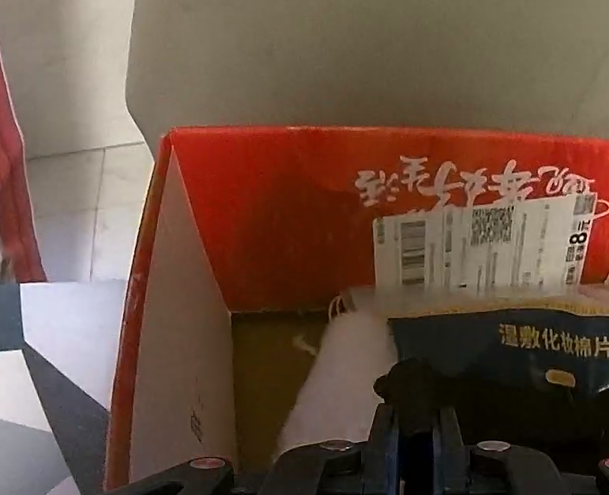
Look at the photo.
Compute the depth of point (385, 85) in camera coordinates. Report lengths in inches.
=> Roughly 10.8 in.
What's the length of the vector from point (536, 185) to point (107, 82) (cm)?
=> roughly 135.7 cm
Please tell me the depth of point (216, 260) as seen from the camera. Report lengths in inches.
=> Estimated at 12.3 in.
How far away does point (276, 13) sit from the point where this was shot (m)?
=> Around 0.247 m.
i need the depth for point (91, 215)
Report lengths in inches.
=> 52.5 in from the camera.
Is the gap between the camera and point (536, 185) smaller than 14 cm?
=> No.
